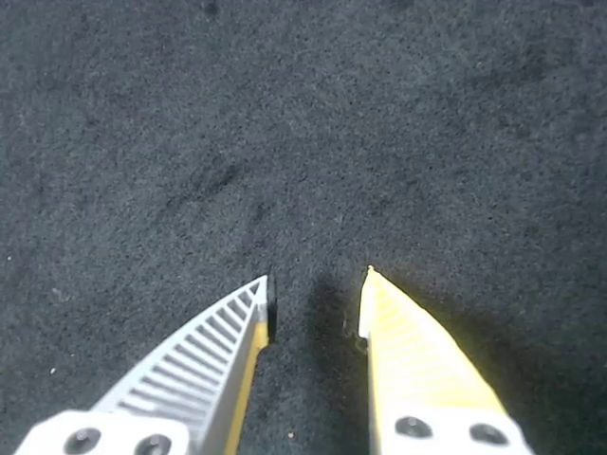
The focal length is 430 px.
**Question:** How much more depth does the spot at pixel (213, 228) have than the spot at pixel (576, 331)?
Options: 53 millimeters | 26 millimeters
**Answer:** 26 millimeters

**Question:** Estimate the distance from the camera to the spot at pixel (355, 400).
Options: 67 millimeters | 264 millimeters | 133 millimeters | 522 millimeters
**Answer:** 133 millimeters

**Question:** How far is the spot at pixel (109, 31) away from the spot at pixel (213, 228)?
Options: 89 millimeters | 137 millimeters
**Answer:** 89 millimeters

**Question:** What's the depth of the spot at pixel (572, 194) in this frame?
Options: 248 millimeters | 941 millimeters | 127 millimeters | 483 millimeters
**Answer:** 127 millimeters

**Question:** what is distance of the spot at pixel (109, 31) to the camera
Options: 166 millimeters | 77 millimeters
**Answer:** 166 millimeters

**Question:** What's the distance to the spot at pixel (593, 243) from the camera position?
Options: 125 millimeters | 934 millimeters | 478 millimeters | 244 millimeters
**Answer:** 125 millimeters

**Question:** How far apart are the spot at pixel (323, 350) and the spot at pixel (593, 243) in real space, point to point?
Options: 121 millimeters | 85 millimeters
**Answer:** 85 millimeters

